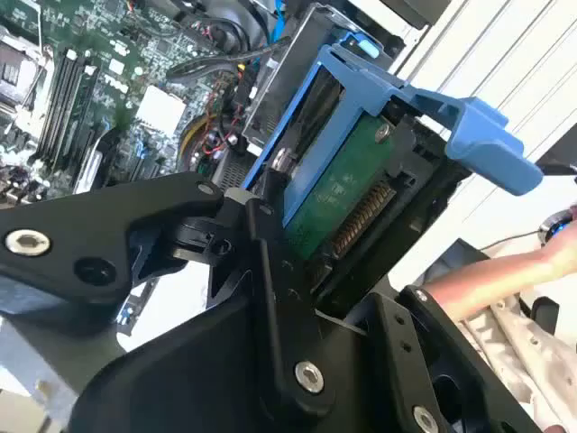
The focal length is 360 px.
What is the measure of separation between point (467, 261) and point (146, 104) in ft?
1.90

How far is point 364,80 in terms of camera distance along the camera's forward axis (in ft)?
0.40

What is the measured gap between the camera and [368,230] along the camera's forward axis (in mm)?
101

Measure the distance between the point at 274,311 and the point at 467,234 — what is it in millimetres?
637

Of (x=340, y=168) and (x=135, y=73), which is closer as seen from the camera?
(x=340, y=168)

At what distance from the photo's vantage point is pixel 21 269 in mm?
59

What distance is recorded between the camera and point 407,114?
0.332ft

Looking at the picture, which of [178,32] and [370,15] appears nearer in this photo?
[370,15]

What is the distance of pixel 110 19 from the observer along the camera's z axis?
366 millimetres

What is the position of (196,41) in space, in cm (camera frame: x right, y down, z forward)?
(-9.5, -18.3, 37.5)

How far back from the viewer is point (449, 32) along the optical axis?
15.04 inches

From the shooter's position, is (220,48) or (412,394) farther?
(220,48)

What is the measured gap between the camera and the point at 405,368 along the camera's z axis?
0.259 ft

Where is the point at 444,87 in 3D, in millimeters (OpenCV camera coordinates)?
(182, -147, 412)

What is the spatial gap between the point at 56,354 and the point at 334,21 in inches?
10.28

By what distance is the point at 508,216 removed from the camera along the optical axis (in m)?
0.59

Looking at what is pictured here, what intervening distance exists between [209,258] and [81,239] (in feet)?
0.14

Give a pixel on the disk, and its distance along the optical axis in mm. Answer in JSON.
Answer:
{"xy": [347, 193], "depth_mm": 111}
